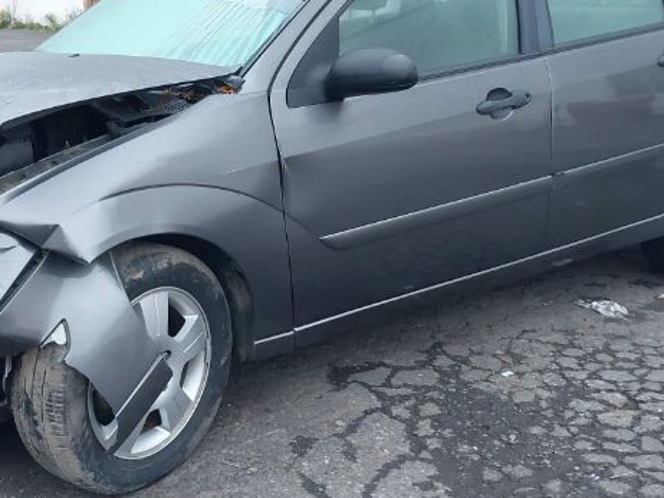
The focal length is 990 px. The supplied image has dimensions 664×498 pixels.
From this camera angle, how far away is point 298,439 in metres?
3.20

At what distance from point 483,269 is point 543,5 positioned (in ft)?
3.36

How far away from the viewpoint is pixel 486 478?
9.78 ft

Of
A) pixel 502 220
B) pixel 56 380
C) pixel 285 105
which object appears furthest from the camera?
pixel 502 220

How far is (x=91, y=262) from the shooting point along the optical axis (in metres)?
2.58

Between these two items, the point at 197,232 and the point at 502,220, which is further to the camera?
the point at 502,220

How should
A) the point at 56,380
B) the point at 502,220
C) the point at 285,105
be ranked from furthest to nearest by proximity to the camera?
the point at 502,220
the point at 285,105
the point at 56,380

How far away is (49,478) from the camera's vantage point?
9.73ft

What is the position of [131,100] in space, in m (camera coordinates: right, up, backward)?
(-0.64, 0.47, -3.10)

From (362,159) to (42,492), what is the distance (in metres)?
1.41

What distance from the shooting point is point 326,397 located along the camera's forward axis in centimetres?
349

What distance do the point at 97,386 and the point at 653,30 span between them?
9.03ft

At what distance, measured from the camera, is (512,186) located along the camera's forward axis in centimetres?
362

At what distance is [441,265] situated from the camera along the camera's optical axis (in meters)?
3.52

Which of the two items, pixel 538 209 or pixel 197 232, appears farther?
pixel 538 209

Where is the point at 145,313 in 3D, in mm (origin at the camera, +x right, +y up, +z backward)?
(-521, -179, -2757)

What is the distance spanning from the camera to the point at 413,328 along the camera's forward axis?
4083 mm

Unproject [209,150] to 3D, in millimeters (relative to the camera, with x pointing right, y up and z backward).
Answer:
(-362, 290, -2896)

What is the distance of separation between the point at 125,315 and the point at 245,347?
583mm

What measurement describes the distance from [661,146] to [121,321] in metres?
2.47

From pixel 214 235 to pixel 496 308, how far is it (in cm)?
177

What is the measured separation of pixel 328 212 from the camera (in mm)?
3156

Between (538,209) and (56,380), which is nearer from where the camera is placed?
(56,380)
